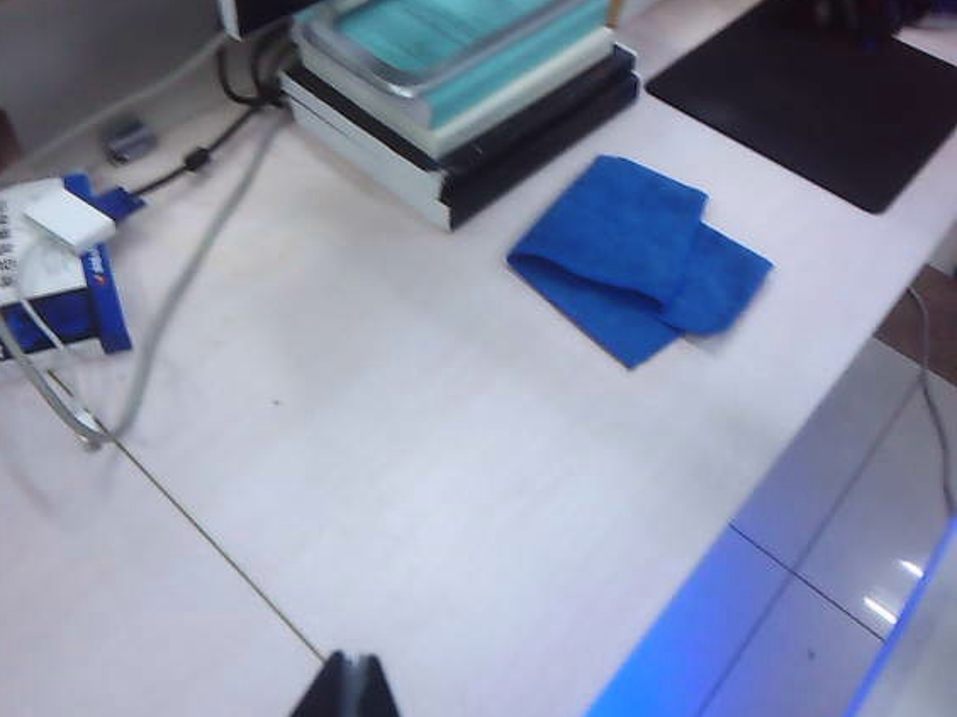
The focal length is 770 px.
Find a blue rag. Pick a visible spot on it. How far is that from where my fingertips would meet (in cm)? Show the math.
Where the fingertips would meet: at (353, 664), depth ≈ 9.5 cm
Blue rag: at (623, 253), depth ≈ 66.5 cm
Forward = object depth - fingertip depth = 66.5 - 9.5 = 57.0 cm
Right of the fingertips ≈ 17.7 cm
Down from the fingertips ≈ -12.7 cm
Straight-line distance = √(forward² + right² + down²) = √(57.0² + 17.7² + (-12.7)²) = 61.0 cm
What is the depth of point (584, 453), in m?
0.559
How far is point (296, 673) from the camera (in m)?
0.458
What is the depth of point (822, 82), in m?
0.857
